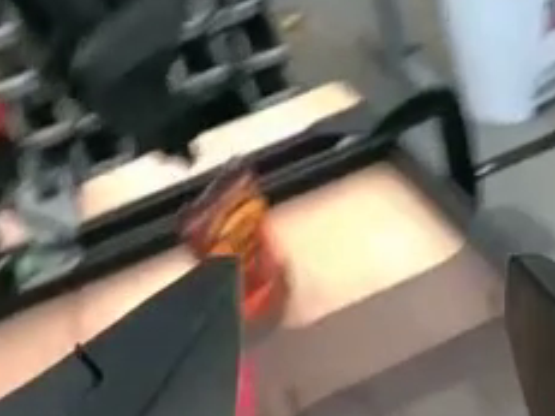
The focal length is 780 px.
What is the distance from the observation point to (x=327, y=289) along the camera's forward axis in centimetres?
58.6

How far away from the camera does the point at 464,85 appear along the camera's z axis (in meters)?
2.34

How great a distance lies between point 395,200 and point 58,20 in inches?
13.28

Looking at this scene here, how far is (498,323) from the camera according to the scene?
0.51 m

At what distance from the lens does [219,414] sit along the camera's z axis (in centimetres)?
9.3

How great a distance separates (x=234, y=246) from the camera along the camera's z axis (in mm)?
532

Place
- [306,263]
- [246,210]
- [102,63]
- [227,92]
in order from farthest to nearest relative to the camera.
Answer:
[227,92], [306,263], [246,210], [102,63]

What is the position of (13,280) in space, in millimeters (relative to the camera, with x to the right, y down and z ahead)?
(-222, 60, 664)

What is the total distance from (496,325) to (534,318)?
0.43m

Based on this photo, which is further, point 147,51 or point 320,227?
point 320,227

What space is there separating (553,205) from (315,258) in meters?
1.47

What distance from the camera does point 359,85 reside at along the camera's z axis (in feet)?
8.90

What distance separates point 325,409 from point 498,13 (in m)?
1.81

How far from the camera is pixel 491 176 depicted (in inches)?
83.46

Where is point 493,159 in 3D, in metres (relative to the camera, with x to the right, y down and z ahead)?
(0.614, -0.138, 2.184)

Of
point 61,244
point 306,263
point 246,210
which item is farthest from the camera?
point 61,244

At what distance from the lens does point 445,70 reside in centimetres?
260.8

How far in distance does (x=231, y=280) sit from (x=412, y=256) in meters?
0.51

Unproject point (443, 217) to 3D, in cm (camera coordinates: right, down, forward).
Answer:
(13.2, 0.7, 61.5)

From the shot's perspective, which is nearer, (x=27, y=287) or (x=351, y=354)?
(x=351, y=354)

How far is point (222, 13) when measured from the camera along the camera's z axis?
225.4 centimetres

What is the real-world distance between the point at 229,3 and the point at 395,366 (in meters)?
1.89

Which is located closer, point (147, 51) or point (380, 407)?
point (147, 51)
